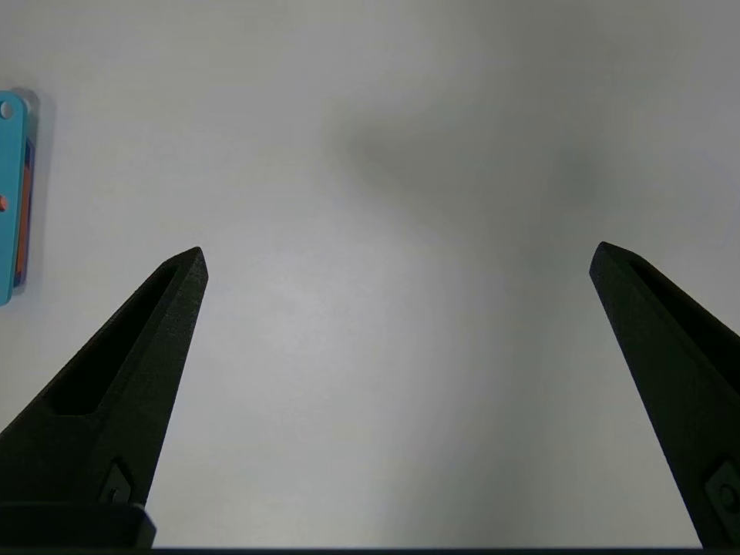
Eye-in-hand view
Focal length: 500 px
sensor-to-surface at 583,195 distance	0.274 m.
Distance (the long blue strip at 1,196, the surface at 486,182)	0.268 m.
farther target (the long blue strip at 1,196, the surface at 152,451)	The long blue strip at 1,196.
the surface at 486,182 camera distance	0.274 m.
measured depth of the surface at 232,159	0.275 m.
